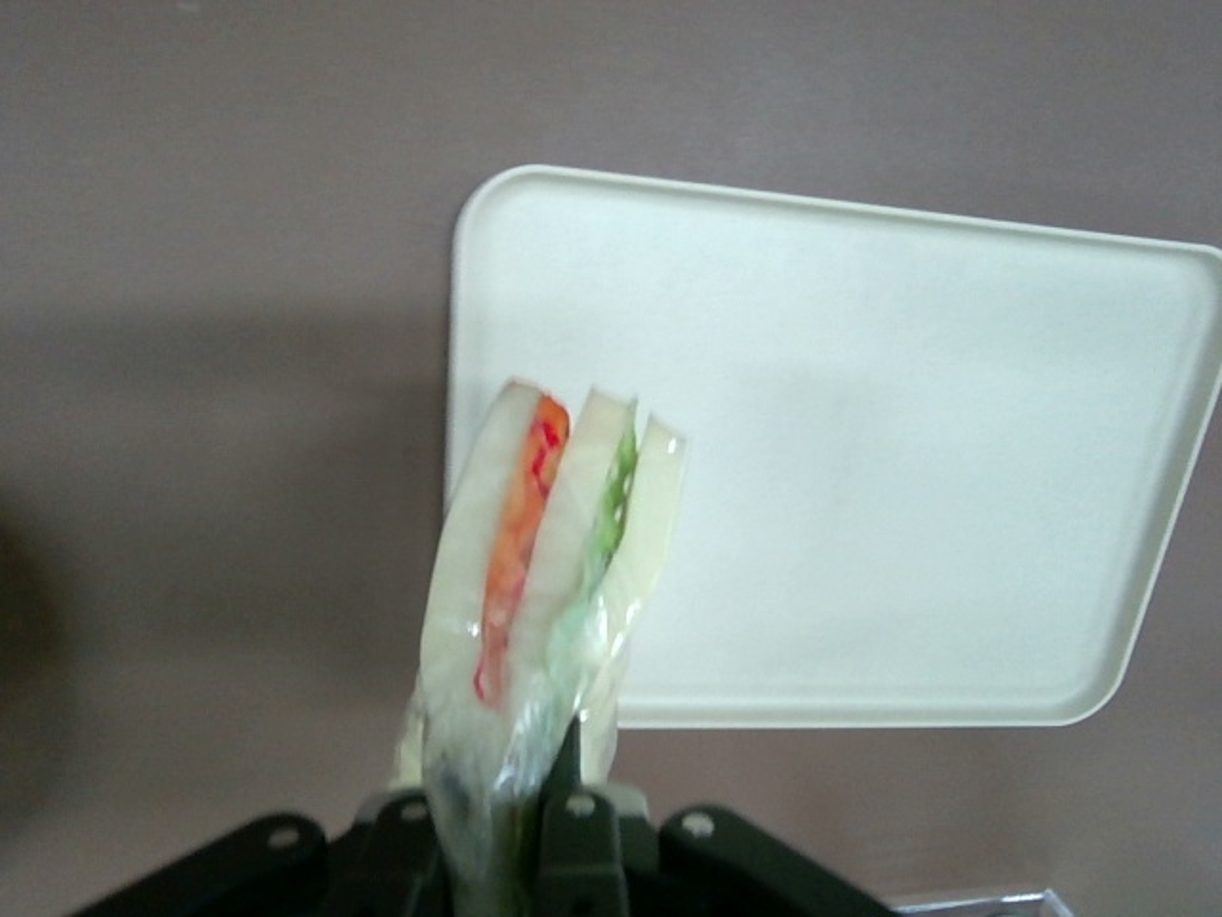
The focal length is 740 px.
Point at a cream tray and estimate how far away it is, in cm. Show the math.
Pixel: (915, 480)
Edge pixels: (787, 727), (850, 203)
Size in the image = sqrt((850 - 787)**2 + (727 - 203)**2) = 528 px
Real size ~ 27.2 cm
Depth = focal length * real size / size in the image = 740 * 27.2 / 528 = 38.1 cm
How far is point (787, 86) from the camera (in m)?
0.316
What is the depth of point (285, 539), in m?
0.344
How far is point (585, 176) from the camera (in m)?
0.313
